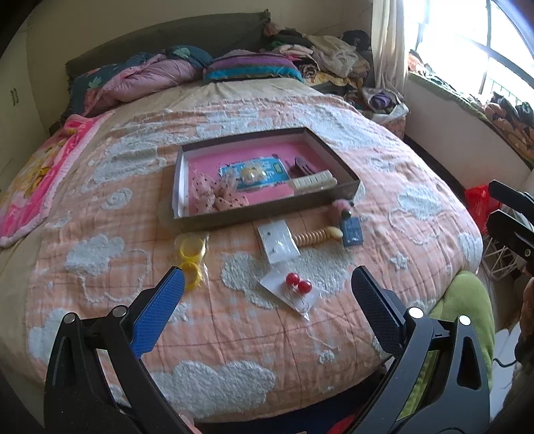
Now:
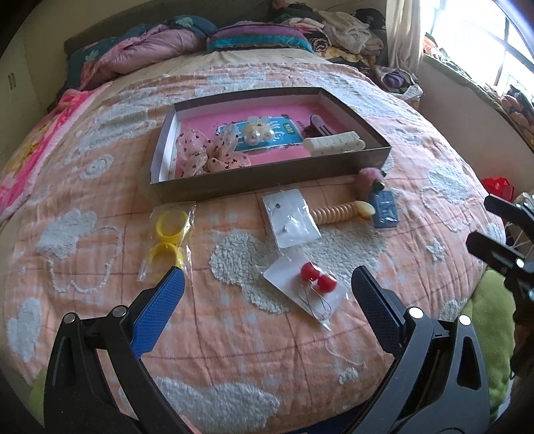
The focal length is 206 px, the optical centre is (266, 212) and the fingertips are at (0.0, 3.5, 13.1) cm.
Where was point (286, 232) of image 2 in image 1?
[275, 252]
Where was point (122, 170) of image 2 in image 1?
[142, 204]
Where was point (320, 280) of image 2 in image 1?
[300, 285]
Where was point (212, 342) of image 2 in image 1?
[225, 331]
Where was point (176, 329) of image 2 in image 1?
[197, 323]
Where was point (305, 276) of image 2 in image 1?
[289, 282]
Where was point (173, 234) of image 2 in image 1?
[193, 255]
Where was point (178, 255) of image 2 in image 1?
[198, 270]
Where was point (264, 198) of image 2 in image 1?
[258, 228]
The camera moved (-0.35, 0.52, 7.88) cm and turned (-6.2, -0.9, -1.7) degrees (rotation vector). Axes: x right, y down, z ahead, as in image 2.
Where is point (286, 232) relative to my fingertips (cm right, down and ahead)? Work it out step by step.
Same point in image 1: (275, 252)
Lens distortion: small
With the camera's turn undone = (275, 252) rotated by (6.2, 0.9, 1.7) degrees = (277, 230)
Shift in x = 277 - 286 = -9 px, too small to triangulate
Depth by eye: about 18.5 cm
Right of the camera = (x - centre x) * depth / focal length = (286 - 266) * 18.5 / 206 = 1.8 cm
Down from the camera = (y - centre y) * depth / focal length = (232 - 212) * 18.5 / 206 = 1.8 cm
From the fingertips = (right, down, depth) - fingertips = (1.8, 1.8, 18.5) - (0.0, 3.5, 13.1) = (1.8, -1.7, 5.4) cm
If I closed now, would that point be between the fingertips? no
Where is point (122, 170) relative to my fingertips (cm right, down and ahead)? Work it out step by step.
Same point in image 1: (142, 204)
Lens distortion: too large to triangulate
Depth by eye: about 25.3 cm
Right of the camera: about -21.9 cm
Down from the camera: about -6.4 cm
From the fingertips = (right, down, depth) - fingertips = (-21.9, -6.4, 25.3) - (0.0, 3.5, 13.1) = (-21.9, -9.9, 12.2) cm
If I closed now, would that point be between the fingertips? no
